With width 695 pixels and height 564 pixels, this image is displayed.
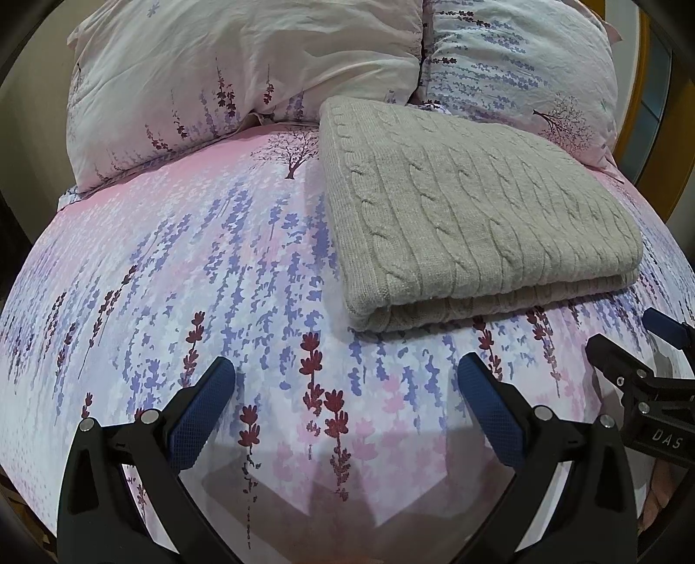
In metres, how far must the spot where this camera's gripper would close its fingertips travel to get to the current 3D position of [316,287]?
0.037

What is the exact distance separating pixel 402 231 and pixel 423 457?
0.300 feet

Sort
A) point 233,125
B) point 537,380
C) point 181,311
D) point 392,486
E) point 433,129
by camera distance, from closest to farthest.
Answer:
point 392,486, point 537,380, point 181,311, point 433,129, point 233,125

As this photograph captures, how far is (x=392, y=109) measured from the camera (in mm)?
165

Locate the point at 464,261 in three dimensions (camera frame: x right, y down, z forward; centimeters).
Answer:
(4.7, -0.8, 9.9)

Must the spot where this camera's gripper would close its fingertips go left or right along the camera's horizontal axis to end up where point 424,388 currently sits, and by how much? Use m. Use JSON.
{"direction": "right", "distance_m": 0.034}

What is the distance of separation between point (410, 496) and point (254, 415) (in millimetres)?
72

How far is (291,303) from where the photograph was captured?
0.135 meters

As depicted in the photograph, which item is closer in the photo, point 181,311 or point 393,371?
point 393,371

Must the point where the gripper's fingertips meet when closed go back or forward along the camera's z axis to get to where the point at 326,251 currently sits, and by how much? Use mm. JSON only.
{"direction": "forward", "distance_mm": 25}

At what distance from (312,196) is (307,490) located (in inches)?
7.01

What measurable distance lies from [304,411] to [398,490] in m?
0.051

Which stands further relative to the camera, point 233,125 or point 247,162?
point 233,125

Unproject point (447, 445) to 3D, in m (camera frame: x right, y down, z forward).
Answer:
(0.040, 0.066, 0.088)

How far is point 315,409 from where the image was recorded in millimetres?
102

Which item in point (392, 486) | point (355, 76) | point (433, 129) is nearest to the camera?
point (392, 486)

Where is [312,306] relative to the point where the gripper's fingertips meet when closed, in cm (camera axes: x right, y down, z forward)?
(-1.7, -2.3, 0.3)

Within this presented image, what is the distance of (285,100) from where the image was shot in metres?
0.236

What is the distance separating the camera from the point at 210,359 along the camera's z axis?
11.6 cm

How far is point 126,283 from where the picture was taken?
14.3 cm

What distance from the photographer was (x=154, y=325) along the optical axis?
0.126 meters

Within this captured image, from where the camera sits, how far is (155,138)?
22.1 cm

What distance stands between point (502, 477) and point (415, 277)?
9.5 centimetres

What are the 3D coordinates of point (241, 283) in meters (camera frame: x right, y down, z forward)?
(-0.059, 0.000, 0.144)

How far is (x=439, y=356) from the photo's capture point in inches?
4.54

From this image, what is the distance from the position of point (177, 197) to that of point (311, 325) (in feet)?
0.623

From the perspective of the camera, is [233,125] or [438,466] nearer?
[438,466]
